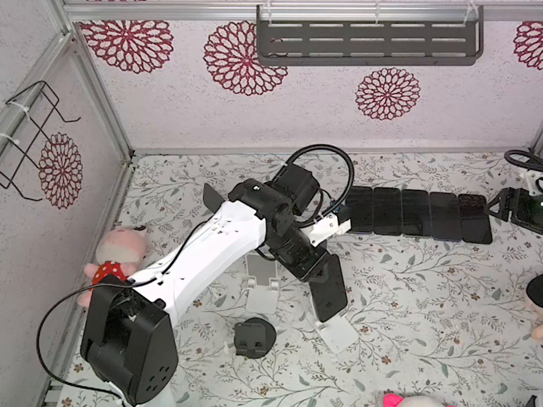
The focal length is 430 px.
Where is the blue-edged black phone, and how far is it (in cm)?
(445, 214), 110.4 cm
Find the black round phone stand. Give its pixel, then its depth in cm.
(256, 338), 85.1 cm
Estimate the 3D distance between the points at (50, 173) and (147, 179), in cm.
26.5
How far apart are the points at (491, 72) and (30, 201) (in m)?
1.050
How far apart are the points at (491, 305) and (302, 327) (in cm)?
41.2
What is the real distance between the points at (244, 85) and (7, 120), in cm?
52.4
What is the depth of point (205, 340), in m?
0.895
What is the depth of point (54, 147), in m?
0.950
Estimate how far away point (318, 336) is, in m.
0.893
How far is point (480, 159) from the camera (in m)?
1.232
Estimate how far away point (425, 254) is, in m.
1.028
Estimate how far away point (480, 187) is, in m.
1.164
